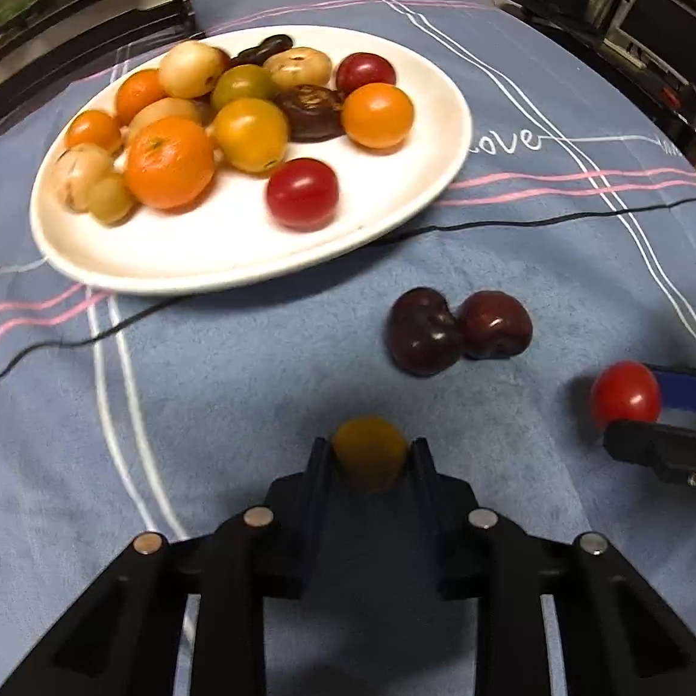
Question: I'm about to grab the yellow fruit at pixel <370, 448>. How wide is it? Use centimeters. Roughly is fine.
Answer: 2 centimeters

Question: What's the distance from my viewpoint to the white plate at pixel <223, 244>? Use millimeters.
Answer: 153 millimeters

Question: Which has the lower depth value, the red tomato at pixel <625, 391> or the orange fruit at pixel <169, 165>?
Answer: The red tomato

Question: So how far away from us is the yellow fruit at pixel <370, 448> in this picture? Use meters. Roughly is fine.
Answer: 0.11 meters

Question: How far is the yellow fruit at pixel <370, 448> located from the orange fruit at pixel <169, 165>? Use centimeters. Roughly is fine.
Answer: 14 centimeters

